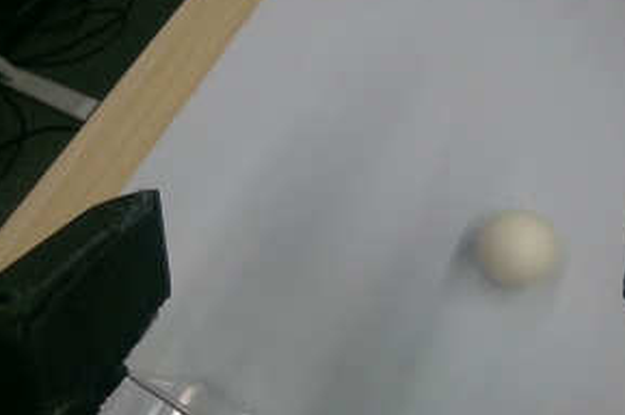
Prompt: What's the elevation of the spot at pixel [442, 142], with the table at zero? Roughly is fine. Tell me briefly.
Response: It's 0 mm up.

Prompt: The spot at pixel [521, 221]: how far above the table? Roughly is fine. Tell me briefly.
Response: It's 38 mm up.

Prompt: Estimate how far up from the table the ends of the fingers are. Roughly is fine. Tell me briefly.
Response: I'd estimate 168 mm.

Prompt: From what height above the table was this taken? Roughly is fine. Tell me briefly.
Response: The camera is at 273 mm.

